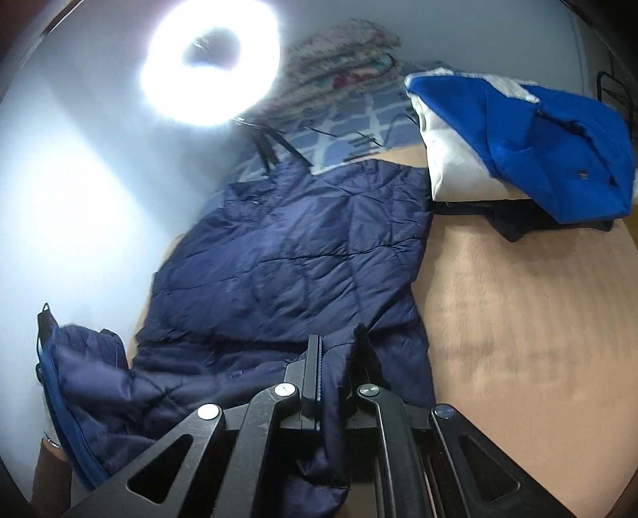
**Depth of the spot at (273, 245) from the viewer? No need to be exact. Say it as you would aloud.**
three hundred twenty-nine millimetres

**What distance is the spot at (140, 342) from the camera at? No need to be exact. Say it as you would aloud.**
three hundred ninety-six millimetres

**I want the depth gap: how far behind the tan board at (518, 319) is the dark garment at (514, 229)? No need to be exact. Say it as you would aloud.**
thirty-two millimetres

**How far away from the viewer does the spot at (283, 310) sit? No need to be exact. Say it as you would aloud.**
two hundred sixty-one millimetres

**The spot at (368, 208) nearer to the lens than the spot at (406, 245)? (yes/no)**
no

